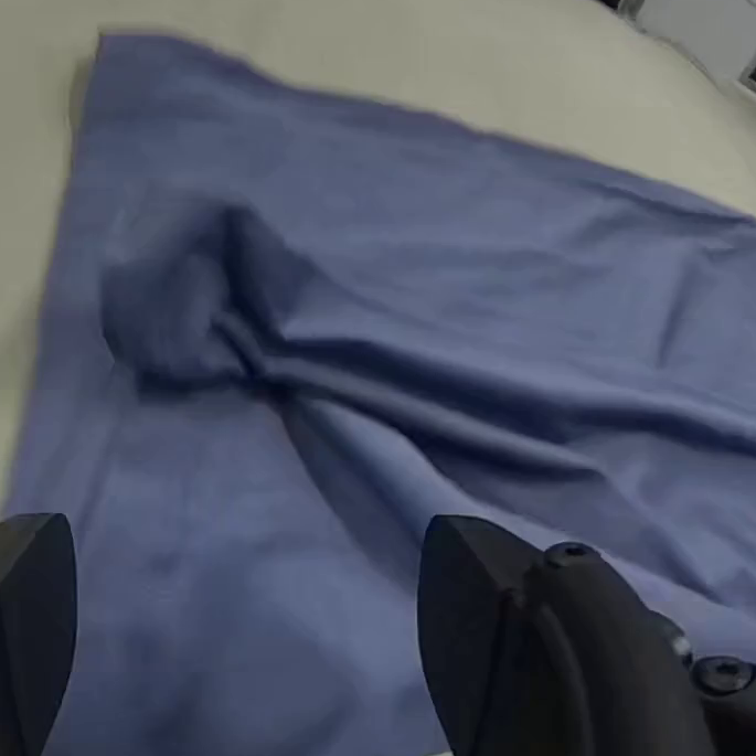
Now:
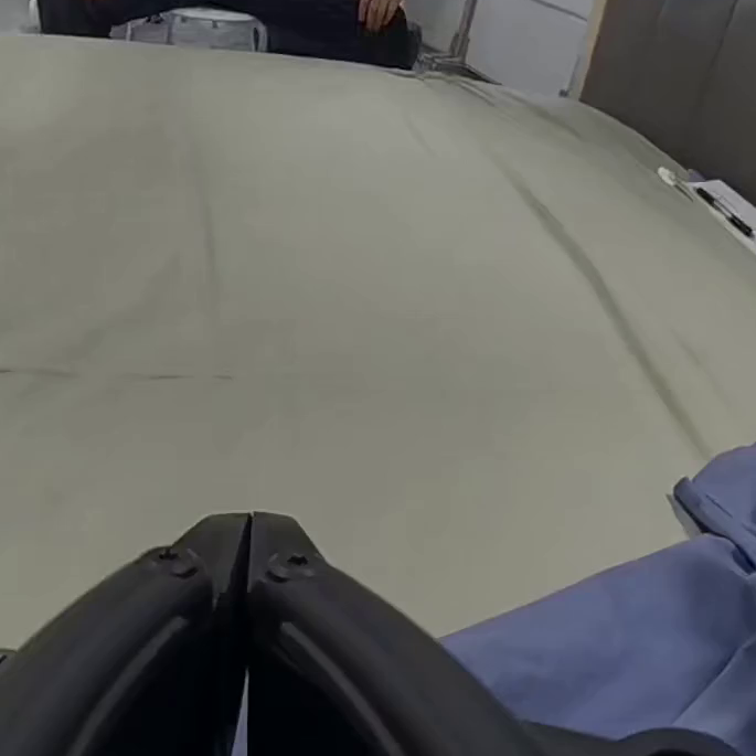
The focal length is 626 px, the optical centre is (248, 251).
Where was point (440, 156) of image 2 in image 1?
[704, 139]
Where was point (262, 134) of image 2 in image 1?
[545, 56]
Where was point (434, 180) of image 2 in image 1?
[709, 168]
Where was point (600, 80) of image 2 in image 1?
out of view
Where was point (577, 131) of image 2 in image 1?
out of view
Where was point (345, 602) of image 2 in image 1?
on the gripper
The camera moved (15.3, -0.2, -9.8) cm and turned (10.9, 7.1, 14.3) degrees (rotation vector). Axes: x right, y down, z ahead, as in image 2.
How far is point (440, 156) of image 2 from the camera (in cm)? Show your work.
Match in image 1: (704, 139)
Lens distortion: too large to triangulate
Depth by eye ~ 72.7 cm
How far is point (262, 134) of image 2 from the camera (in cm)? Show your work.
Match in image 1: (545, 56)
Lens distortion: too large to triangulate
Depth by eye ~ 68.3 cm
